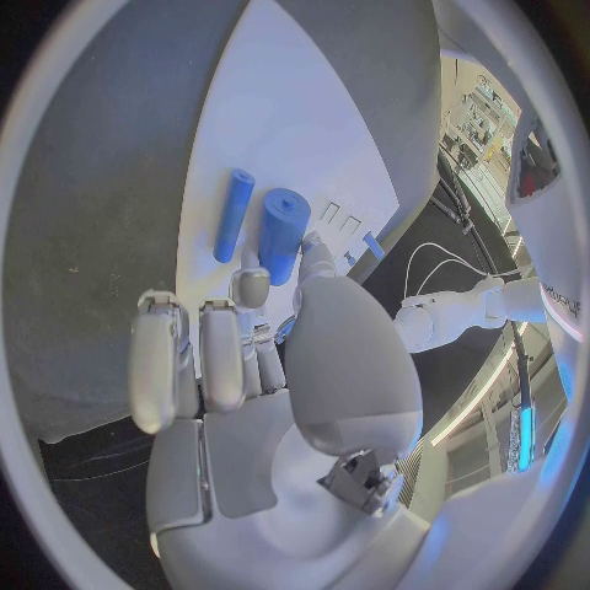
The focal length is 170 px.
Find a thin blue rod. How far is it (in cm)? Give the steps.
Location: (232, 215)
Edge pixels: (222, 262), (244, 172)
Size in pixels = sqrt((244 - 222)^2 + (262 - 172)^2) = 93 px
True size: about 5.0 cm
Distance = focal length * true size / size in pixels = 170 * 5.0 / 93 = 9.1 cm
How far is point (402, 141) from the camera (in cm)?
15.1
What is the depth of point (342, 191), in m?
0.157
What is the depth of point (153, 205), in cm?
6.9
